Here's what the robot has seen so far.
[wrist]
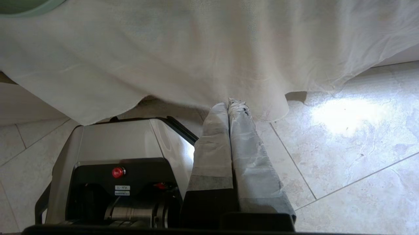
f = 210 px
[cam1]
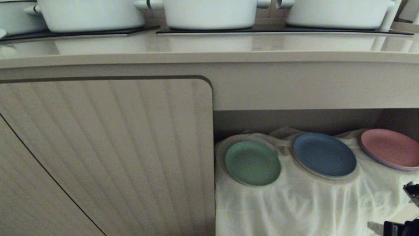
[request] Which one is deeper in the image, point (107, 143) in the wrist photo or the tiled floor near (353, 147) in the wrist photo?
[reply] the tiled floor near (353, 147) in the wrist photo
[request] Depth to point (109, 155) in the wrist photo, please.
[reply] about 50.7cm
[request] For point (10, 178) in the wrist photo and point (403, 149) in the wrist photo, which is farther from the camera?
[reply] point (10, 178) in the wrist photo
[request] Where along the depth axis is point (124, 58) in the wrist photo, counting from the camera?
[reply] about 28.4cm
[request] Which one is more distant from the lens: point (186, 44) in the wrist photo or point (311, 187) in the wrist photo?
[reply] point (311, 187) in the wrist photo
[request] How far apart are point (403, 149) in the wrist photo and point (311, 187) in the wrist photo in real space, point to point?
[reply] about 27.6cm
